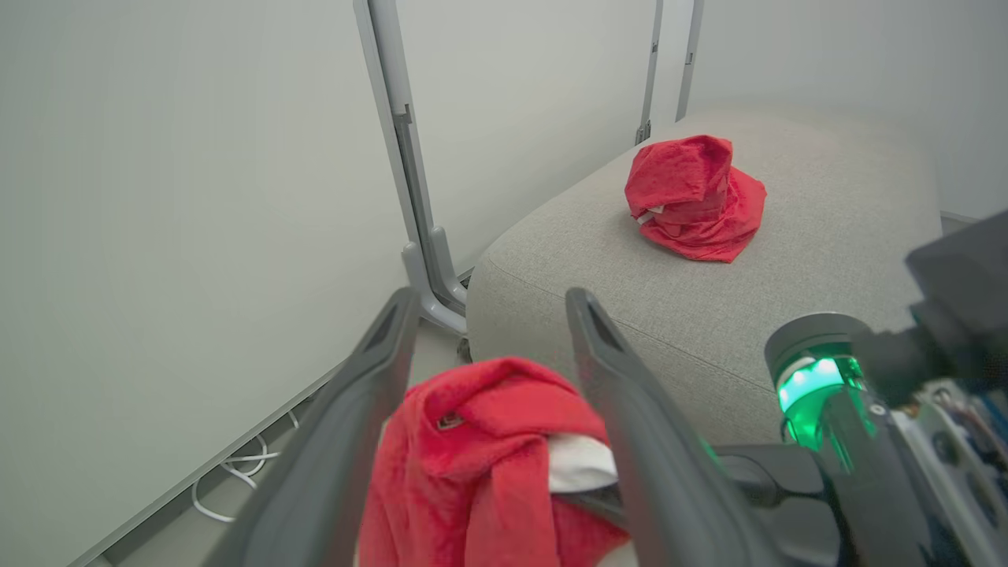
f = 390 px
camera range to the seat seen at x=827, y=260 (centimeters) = 44.4
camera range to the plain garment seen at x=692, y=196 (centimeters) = 42.3
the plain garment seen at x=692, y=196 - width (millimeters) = 174
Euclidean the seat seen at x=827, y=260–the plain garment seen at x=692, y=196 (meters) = 0.188
